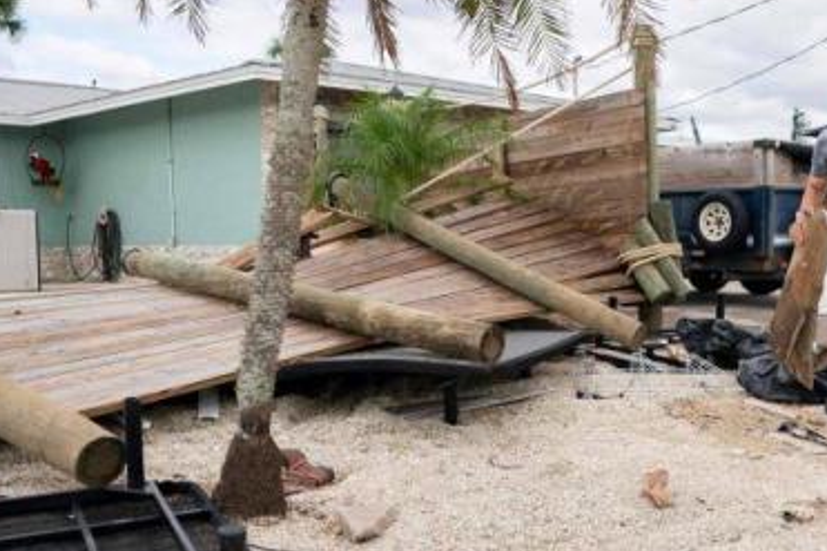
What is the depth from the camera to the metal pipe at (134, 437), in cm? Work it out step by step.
Opposite edges: (131, 397), (137, 490)
Real size across the line of sight ≈ 35.8 cm
Size in pixels = sqrt((137 - 131)^2 + (490 - 397)^2) = 93 px
Focal length ≈ 870 px
Distance from the camera = focal length * real size / size in pixels = 870 * 35.8 / 93 = 334.9 cm
